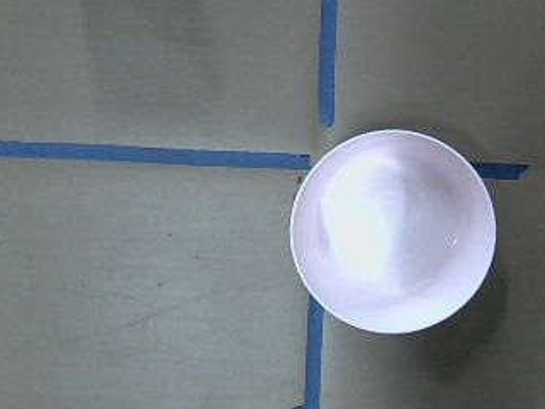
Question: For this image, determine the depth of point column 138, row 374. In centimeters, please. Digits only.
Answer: 53.4

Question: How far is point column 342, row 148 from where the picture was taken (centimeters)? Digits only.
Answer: 45.4

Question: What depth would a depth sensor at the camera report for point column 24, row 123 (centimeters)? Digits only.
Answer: 52.1

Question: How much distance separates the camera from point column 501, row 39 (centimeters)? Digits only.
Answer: 47.0

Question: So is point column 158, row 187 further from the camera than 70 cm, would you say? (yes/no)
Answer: No

